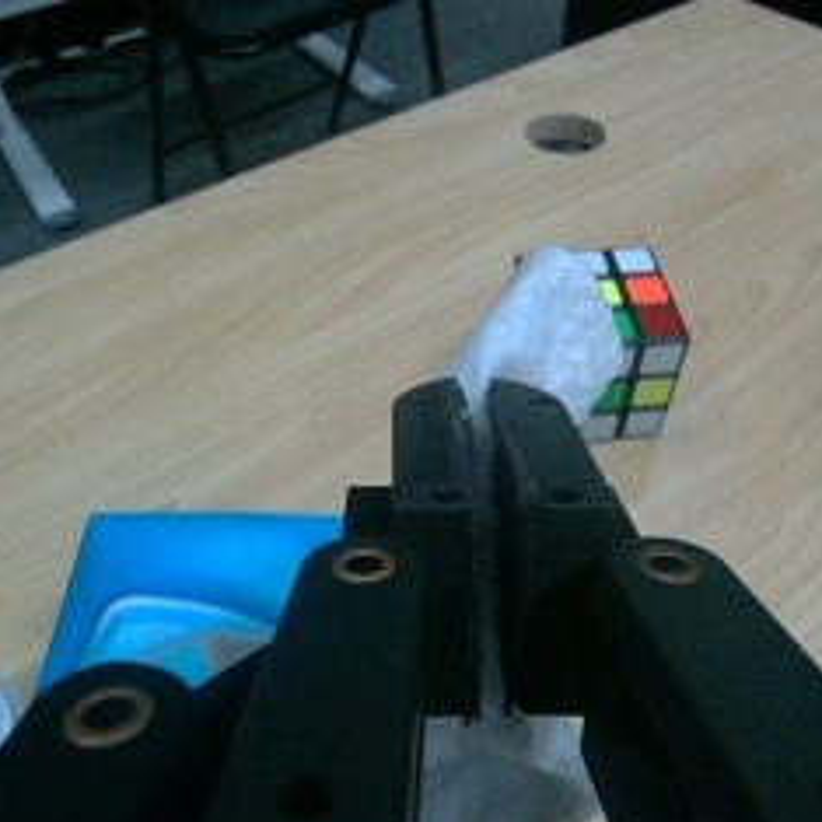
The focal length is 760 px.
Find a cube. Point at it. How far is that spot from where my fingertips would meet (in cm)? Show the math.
Where the fingertips would meet: pixel (467, 471), depth ≈ 11.4 cm
Cube: pixel (631, 411), depth ≈ 30.3 cm
Forward = object depth − fingertip depth = 30.3 − 11.4 = 18.9 cm
Right of the fingertips ≈ 8.2 cm
Down from the fingertips ≈ -1.1 cm
Total distance = √(forward² + right² + down²) = √(18.9² + 8.2² + (-1.1)²) = 20.6 cm
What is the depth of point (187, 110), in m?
1.589
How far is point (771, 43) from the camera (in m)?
0.540
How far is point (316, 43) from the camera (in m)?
1.758
